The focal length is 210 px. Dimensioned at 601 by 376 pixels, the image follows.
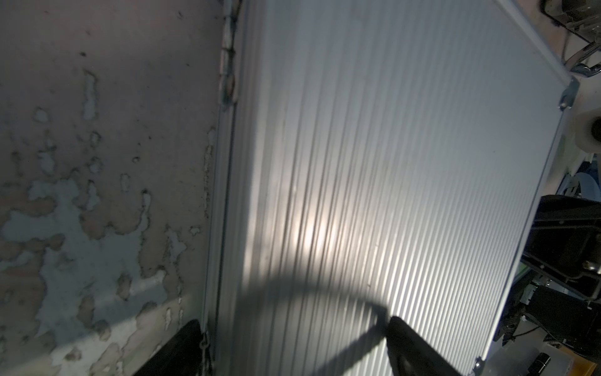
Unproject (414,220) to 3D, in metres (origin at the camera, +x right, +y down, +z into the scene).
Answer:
(0.050, 0.010, 0.088)

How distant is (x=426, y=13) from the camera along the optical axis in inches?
2.72

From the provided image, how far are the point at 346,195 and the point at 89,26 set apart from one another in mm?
107

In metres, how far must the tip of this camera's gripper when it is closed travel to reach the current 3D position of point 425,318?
0.069

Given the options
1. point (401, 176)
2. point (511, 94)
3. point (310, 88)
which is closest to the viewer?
point (310, 88)

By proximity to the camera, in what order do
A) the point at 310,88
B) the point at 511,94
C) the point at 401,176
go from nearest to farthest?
the point at 310,88, the point at 401,176, the point at 511,94

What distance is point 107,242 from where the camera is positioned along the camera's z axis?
9.1cm

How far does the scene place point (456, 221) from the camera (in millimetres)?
102

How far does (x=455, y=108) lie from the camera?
0.085 m

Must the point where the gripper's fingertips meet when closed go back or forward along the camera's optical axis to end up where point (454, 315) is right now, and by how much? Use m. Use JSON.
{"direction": "forward", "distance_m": 0.027}

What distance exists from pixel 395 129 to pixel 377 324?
7.9 cm

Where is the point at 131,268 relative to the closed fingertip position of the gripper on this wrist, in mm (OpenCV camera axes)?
(-76, -18, 2)

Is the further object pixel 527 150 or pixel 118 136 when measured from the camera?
pixel 527 150

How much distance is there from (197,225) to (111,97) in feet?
0.195

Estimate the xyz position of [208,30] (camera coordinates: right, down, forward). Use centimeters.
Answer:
(-3.8, -6.6, 9.1)

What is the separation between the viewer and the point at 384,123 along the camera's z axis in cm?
7.0

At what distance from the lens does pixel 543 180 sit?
0.135 meters

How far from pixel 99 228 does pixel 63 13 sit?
2.88 inches

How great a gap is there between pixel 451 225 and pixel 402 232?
3.4 centimetres

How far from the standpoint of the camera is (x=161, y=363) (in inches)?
2.62

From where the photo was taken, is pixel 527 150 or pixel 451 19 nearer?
pixel 451 19

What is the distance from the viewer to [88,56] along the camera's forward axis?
0.076m

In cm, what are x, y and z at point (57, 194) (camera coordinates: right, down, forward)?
(-9.2, 0.0, 8.1)

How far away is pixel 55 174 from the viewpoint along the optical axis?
0.079m

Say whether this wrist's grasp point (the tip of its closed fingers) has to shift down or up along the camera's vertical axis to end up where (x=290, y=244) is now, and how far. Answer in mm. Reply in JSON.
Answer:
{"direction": "up", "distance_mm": 35}

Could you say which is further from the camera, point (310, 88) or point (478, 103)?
point (478, 103)

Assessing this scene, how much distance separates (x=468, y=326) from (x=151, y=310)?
185 millimetres
